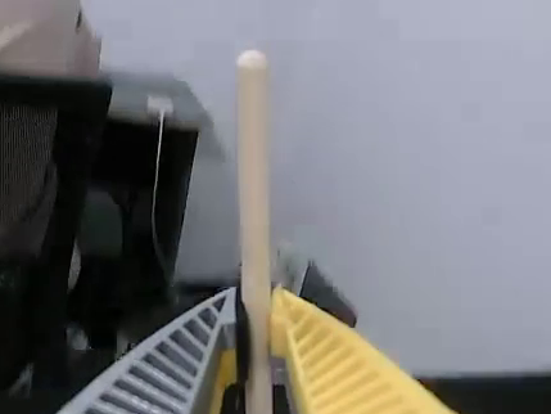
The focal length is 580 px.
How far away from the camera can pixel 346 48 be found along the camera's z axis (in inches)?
54.55

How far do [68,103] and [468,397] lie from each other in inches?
20.16

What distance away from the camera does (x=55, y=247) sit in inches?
29.20

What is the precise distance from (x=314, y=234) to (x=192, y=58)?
1.961 ft

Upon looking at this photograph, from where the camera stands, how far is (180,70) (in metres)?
1.640

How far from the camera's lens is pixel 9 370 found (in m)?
0.771

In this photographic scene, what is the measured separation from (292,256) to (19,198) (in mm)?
1081

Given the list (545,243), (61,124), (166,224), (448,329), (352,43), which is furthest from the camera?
(166,224)

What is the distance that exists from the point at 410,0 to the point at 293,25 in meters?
0.518

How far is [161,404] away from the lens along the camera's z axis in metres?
0.092

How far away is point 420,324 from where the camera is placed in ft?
3.827

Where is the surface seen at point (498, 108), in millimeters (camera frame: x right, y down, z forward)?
(367, -162, 956)

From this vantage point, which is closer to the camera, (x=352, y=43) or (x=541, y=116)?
(x=541, y=116)

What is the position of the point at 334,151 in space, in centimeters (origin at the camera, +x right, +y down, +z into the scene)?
(14.6, -13.8, 143.7)

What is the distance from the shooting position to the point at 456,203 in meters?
1.055

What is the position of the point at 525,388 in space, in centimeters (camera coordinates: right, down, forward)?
(26.0, 18.8, 60.8)

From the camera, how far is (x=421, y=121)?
1.139m

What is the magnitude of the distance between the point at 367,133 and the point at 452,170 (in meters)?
0.289

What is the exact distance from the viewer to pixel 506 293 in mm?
951

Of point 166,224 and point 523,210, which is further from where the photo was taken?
point 166,224

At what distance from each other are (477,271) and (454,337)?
0.472 feet

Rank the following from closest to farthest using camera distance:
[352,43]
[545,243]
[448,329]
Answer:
1. [545,243]
2. [448,329]
3. [352,43]
